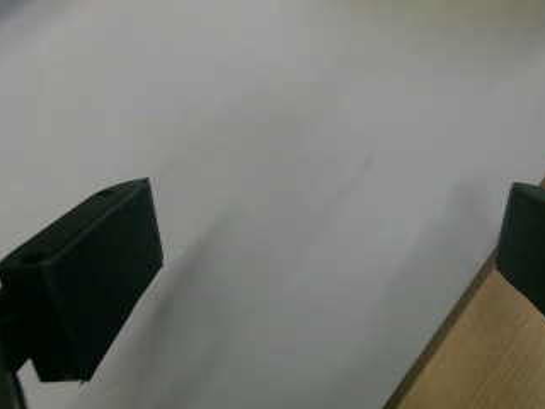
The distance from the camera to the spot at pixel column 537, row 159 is 0.113 meters.
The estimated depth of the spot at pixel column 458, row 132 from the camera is 0.121 meters.
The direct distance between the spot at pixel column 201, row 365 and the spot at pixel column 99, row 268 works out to 0.044 meters.
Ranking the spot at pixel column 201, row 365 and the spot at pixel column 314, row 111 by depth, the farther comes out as the spot at pixel column 314, row 111.
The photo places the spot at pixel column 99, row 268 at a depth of 0.074 meters.
